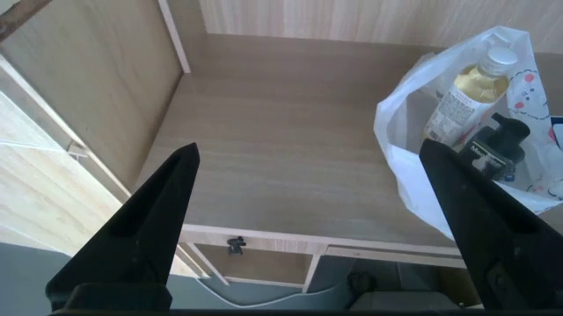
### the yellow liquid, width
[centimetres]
About 3.5 centimeters.

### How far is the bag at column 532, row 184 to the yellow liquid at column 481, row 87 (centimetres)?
About 16.2 centimeters.

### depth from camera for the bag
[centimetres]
About 41.1 centimeters.

